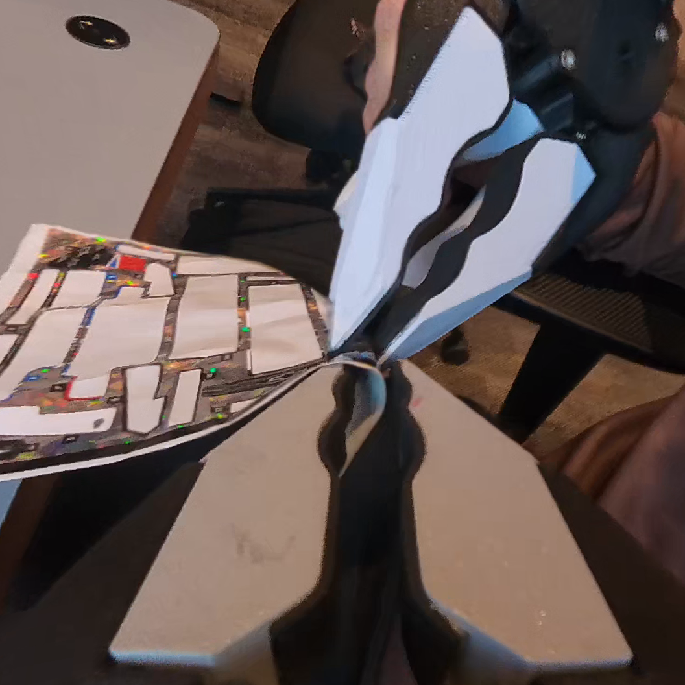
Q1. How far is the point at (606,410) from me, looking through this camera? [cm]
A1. about 128.5 centimetres

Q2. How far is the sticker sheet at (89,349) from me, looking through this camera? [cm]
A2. about 16.4 centimetres

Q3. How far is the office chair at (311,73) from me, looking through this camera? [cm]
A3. about 89.3 centimetres

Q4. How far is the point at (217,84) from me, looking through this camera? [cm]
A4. about 162.1 centimetres

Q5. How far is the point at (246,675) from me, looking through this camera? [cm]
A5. about 6.1 centimetres

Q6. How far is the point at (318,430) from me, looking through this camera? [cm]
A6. about 10.2 centimetres

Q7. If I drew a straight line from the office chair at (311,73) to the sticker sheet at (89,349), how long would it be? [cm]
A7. about 83.7 centimetres

